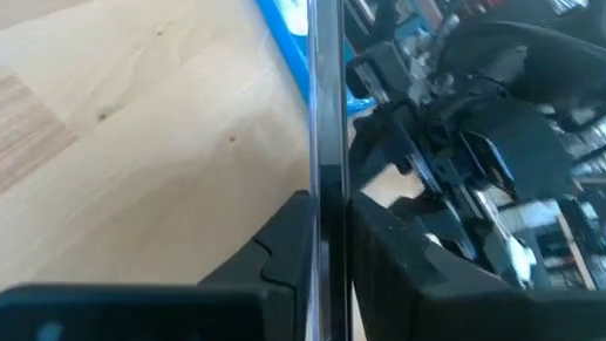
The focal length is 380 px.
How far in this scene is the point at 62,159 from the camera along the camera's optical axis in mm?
137

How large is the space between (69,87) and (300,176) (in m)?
0.152

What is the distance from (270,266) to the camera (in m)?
0.065

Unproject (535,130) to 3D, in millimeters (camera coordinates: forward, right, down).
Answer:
(212, 128, -22)

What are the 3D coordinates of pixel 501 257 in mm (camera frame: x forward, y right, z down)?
(274, 139, 61)

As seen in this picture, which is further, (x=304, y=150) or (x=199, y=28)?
(x=304, y=150)

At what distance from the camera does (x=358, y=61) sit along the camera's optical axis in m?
0.253

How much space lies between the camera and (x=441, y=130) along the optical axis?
0.834 ft

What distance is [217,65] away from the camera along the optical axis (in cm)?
23.4

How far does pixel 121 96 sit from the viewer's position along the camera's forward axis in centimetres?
16.8

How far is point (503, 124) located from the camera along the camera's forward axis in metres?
0.220

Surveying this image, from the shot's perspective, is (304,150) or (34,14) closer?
(34,14)

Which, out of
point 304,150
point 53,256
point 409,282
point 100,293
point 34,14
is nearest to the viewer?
point 100,293

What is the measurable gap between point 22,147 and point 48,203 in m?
0.022

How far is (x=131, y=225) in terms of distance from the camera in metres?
0.150

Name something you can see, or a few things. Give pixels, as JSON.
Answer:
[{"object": "case", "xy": [325, 83]}]

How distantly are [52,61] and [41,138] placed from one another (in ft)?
0.117

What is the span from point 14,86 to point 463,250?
275mm
